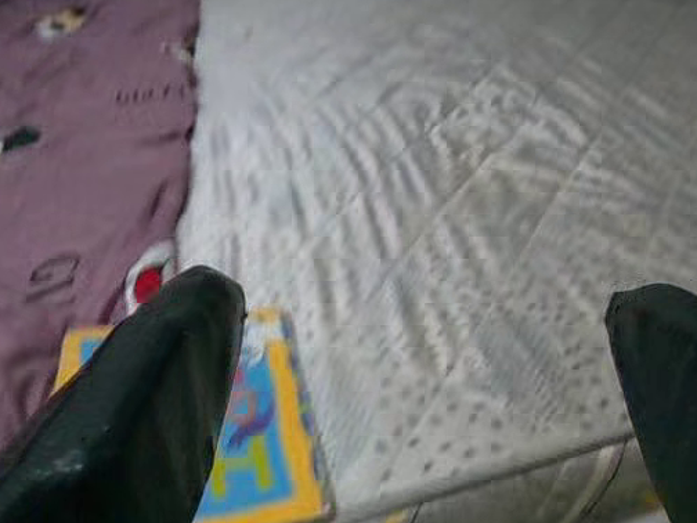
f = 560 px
Estimate, in the real 3D scene, the distance from the spot at pixel x=220, y=125 to the book at pixel x=237, y=455. Tell me briefly.

Looks like 51.8 cm.

How far are the spot at pixel x=559, y=486 and the spot at pixel x=567, y=190 from each other? Tell me briefly.

Around 32.9 cm.

Going by depth from the camera, is the spot at pixel x=429, y=115 the nearer one relative to the spot at pixel x=567, y=190? (yes/no)

No

What is the depth value of the spot at pixel x=559, y=486? Answer in a sentence.

I'd say 35.0 cm.

Depth check: is the spot at pixel x=573, y=317 in front of the book at pixel x=237, y=455 from the camera's point of view? (yes/no)

No

